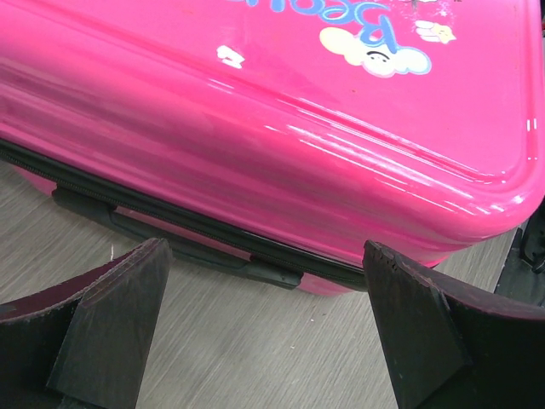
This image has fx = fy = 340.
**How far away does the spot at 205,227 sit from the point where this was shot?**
23.4 centimetres.

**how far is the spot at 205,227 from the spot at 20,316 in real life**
16.8 centimetres.

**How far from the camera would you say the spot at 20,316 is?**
6.6 centimetres.

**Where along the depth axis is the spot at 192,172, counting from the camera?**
19.1 centimetres.

